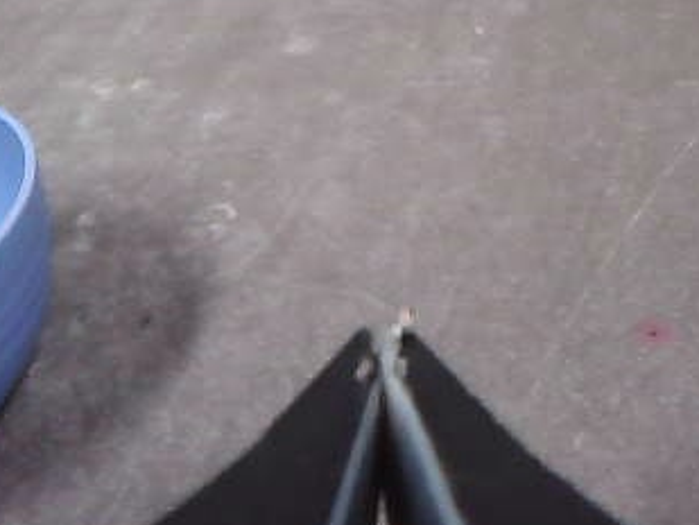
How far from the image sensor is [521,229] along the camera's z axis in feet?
1.11

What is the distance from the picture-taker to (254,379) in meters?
0.31

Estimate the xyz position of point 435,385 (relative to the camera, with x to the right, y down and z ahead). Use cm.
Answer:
(0.9, 1.3, 11.3)

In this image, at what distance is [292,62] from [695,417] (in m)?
0.26

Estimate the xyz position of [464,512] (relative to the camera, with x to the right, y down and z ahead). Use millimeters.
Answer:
(10, 21, 87)

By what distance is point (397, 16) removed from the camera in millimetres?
480

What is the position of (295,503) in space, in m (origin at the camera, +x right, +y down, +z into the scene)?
(-0.004, 0.020, 0.088)

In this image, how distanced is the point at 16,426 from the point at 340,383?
0.740 feet

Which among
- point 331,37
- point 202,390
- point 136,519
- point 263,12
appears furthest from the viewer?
point 263,12

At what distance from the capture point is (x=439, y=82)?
0.42m

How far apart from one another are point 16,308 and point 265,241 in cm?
10.0

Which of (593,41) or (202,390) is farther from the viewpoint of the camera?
(593,41)

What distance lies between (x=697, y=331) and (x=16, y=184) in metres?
0.20

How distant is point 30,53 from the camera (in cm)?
51.9

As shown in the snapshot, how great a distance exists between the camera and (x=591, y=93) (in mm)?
396

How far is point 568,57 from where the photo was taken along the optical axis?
16.53 inches

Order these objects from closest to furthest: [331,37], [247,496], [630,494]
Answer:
[247,496], [630,494], [331,37]

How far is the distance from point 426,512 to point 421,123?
31.5 cm

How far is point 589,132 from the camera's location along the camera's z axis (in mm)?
376

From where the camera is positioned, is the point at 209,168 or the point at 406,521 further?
the point at 209,168

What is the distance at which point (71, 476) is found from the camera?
29.4cm

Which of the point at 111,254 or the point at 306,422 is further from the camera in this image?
the point at 111,254

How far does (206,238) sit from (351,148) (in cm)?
6.9
